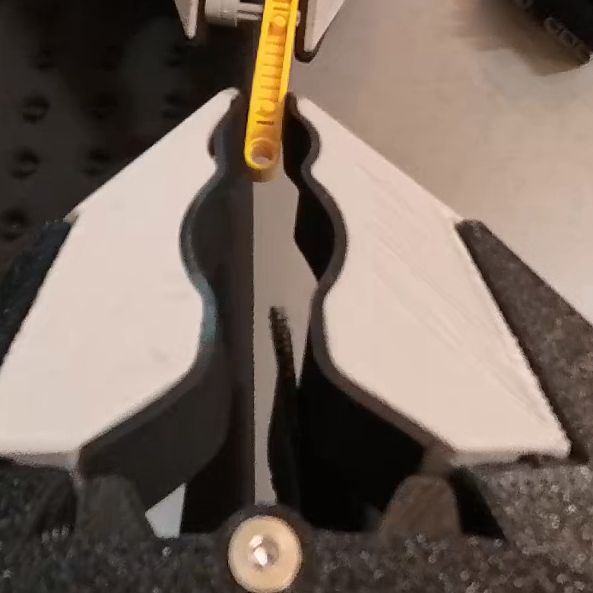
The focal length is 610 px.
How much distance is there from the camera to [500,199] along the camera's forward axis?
0.699 feet

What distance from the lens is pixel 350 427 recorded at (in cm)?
7.6

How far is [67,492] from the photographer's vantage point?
66 millimetres

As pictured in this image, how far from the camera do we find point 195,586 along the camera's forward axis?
5.6cm

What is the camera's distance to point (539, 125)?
0.724ft
